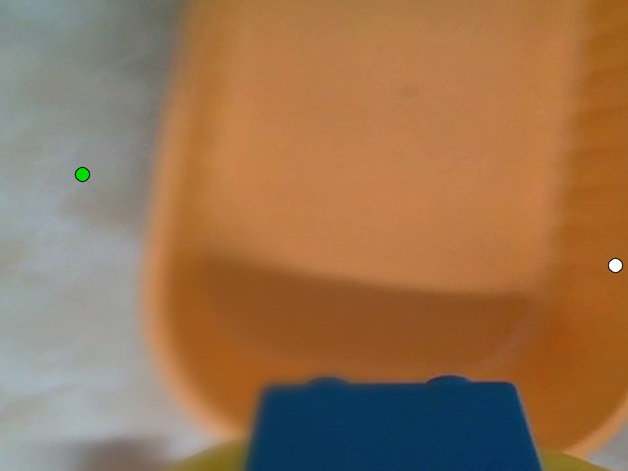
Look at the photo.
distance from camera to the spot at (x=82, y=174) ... 240 mm
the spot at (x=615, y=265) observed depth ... 227 mm
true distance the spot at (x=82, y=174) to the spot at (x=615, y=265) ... 188 mm
